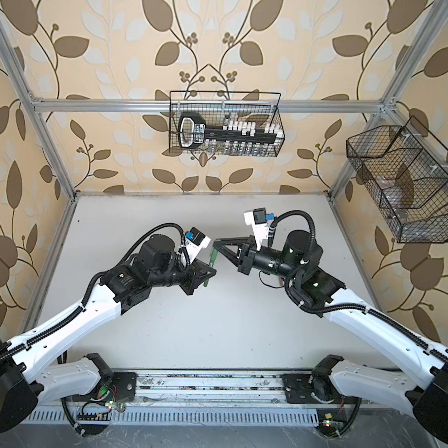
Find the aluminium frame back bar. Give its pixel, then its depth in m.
(162, 106), 0.912 m
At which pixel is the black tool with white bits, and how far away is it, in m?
(193, 133), 0.852 m
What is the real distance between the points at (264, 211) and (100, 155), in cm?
75.1
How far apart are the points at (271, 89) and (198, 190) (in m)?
0.510
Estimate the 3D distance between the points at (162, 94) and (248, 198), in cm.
55.9
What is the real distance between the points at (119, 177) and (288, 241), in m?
0.839
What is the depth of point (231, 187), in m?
1.230
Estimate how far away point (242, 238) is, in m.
0.652
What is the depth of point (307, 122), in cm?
98.4
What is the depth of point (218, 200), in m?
1.229
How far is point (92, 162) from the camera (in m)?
1.135
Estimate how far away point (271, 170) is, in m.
1.164
